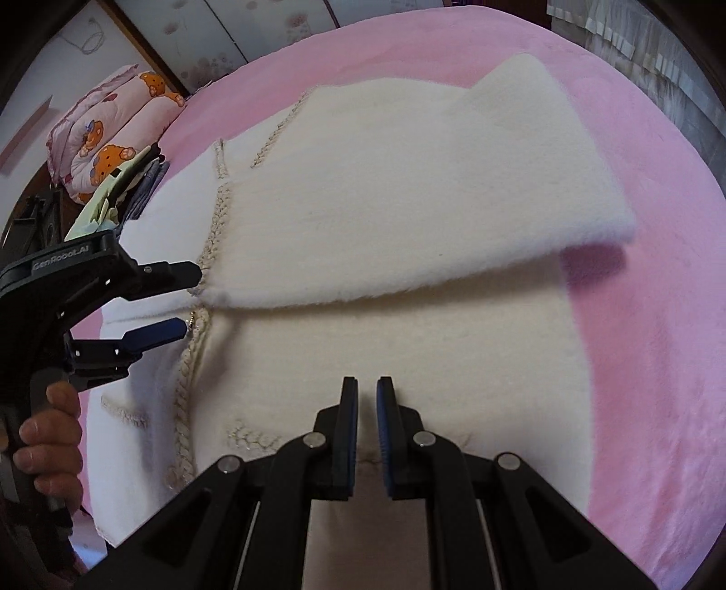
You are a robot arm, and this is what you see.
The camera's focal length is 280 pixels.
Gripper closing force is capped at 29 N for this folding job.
Prompt: Quick one: depth of pixel (456, 478) (mm)? Tell me briefly.
Response: I'd estimate 62 mm.

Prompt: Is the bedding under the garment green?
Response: No, the bedding under the garment is pink.

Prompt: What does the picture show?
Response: Black grippers, one of them held by a hand, are over a cream fuzzy garment with braided trim, partly folded on a pink bed.

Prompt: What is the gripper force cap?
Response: 29 N

Prompt: Let me know the depth of pixel (266, 444). Give it in mm. Tell me briefly.
Response: Maybe 151 mm.

